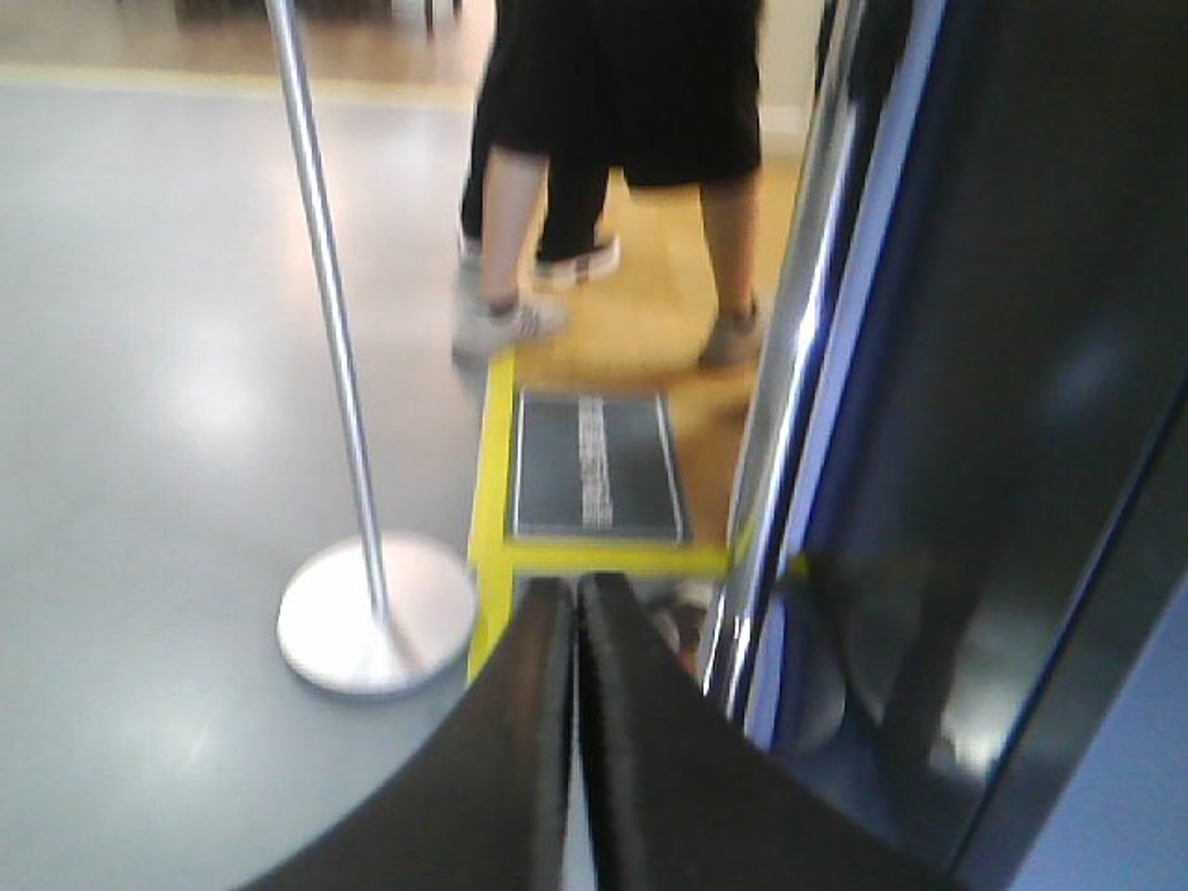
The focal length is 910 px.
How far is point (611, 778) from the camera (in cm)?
7.5
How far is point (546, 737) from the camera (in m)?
0.08
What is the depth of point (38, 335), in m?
1.91
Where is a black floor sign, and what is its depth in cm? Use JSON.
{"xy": [591, 459], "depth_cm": 163.2}
